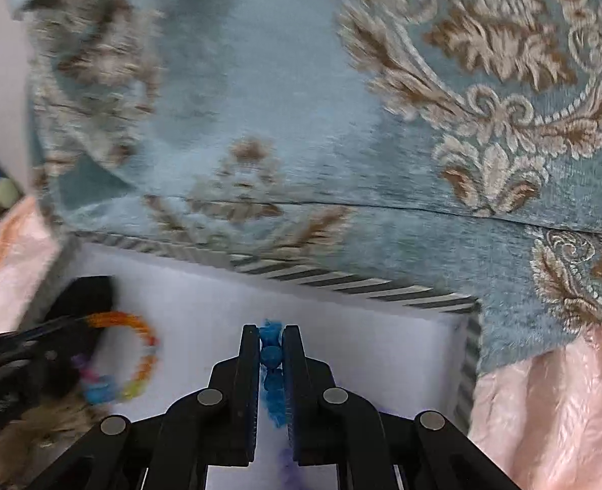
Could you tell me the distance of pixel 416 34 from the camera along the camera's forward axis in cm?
13.9

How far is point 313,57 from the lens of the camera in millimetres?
165

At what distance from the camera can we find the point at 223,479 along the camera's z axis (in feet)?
0.44

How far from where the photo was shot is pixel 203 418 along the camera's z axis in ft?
0.22

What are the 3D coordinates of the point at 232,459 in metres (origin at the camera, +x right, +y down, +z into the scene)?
(-0.015, 0.053, 0.062)

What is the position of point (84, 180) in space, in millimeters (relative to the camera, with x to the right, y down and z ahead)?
(-226, -72, 267)

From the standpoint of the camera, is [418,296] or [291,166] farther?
[291,166]

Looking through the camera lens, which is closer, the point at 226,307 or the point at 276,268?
the point at 276,268

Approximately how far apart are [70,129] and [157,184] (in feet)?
0.35

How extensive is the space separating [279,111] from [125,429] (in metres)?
0.19

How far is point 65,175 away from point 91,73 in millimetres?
115

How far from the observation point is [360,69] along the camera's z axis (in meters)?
0.16

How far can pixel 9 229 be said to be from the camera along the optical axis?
0.35 m

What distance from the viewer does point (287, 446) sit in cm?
14.4

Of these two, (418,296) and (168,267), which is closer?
(418,296)

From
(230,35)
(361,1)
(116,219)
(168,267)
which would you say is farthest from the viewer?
(116,219)

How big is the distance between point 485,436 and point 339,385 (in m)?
0.10

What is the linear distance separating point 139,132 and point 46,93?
108mm

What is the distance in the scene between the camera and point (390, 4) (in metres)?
0.13

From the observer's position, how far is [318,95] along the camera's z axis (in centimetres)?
17.6

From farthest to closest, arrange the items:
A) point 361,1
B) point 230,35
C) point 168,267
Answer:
1. point 168,267
2. point 230,35
3. point 361,1

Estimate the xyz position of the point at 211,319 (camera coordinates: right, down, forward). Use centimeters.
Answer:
(-6.0, 5.0, 19.9)

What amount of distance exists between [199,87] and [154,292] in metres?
0.16
